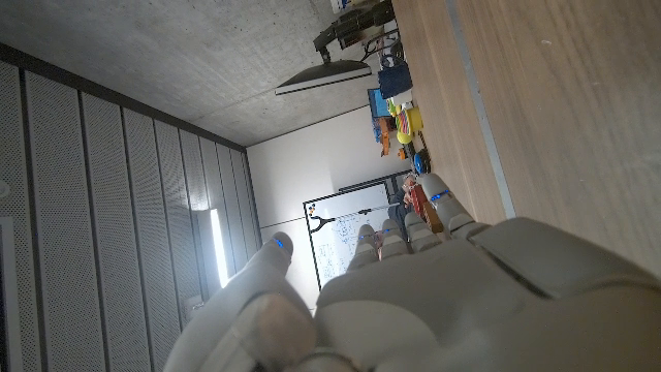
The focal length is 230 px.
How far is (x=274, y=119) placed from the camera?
2.191 m

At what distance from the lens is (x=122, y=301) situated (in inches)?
47.63

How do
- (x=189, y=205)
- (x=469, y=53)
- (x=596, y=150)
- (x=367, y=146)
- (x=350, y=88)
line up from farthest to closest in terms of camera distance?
1. (x=367, y=146)
2. (x=350, y=88)
3. (x=189, y=205)
4. (x=469, y=53)
5. (x=596, y=150)

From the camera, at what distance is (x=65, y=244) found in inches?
41.41

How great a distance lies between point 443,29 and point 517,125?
17.6cm

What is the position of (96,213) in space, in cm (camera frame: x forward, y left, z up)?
(118.5, 121.6, -7.6)

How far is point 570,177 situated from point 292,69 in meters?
1.709

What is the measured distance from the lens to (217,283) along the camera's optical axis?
1746mm

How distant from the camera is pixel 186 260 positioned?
5.297ft

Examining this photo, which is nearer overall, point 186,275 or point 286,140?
point 186,275

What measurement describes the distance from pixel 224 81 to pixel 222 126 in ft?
2.028

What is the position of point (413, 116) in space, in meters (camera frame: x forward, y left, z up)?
(0.741, -0.266, 0.241)

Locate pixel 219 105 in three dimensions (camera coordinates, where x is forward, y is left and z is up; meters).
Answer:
(1.777, 0.870, 0.653)

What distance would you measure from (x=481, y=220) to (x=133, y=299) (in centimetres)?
167.4

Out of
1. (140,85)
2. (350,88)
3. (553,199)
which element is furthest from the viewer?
(350,88)

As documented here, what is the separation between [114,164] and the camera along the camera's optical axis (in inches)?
51.57

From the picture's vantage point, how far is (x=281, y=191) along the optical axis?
249.4cm

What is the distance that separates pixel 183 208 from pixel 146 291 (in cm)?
55.5

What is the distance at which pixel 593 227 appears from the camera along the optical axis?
0.459 ft

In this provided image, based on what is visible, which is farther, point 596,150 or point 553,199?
point 553,199

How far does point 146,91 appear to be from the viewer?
1.461 meters

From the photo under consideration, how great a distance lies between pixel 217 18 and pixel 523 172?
1.399 m

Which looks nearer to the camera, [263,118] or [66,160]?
[66,160]
